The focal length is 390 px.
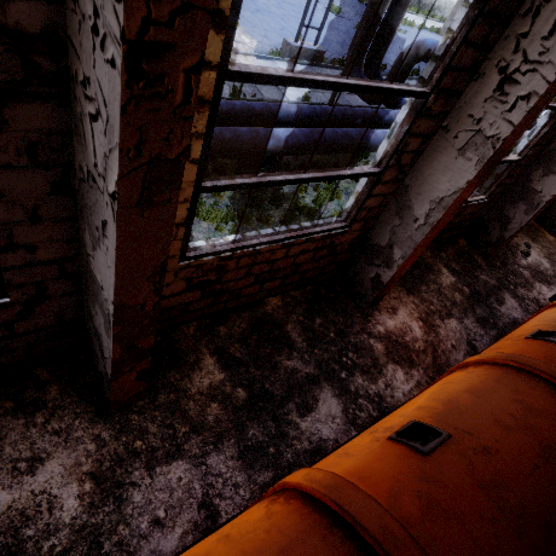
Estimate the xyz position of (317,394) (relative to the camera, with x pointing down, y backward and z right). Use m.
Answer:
(1.72, -5.53, 0.57)

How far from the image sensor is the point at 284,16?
19.5 metres

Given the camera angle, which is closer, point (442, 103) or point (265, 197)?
point (442, 103)

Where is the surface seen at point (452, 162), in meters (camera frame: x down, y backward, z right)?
(-1.52, -5.26, 2.33)

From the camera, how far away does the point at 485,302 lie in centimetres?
862

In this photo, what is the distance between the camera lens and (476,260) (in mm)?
9547

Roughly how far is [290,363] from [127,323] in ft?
9.81

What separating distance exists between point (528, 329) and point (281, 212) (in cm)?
540

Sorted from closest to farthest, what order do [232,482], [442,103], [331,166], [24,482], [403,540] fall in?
[403,540], [24,482], [232,482], [442,103], [331,166]

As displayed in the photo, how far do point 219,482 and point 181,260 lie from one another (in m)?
2.59

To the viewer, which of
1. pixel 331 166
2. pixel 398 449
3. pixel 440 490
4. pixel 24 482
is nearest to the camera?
pixel 440 490

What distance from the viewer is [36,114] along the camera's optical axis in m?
2.54

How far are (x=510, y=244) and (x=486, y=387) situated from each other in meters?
8.07

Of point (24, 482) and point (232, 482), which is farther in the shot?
point (232, 482)

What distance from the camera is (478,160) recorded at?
5.00 metres

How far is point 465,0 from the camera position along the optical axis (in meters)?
4.24

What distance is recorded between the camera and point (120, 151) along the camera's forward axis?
2.12m

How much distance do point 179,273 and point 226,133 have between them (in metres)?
4.23

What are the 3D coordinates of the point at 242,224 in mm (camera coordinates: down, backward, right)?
(-1074, -8066, -731)

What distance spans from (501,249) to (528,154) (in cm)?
253

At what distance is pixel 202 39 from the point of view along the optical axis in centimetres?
193

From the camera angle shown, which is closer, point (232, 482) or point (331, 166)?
point (232, 482)

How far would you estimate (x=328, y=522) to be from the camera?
2.56 m
